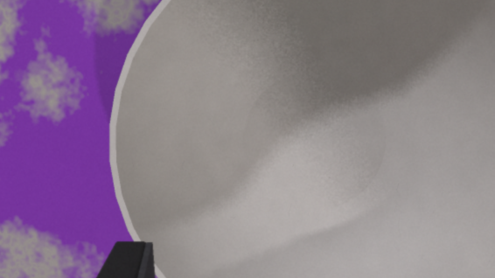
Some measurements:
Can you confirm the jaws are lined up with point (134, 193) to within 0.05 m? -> no
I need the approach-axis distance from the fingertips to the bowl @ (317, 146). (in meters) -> approx. 0.127 m
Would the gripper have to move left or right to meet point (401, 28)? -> right
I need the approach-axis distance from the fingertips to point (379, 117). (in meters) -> approx. 0.127 m
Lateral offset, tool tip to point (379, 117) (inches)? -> right: 1.9 in
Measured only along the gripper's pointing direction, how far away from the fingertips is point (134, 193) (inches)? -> approx. 3.5 in
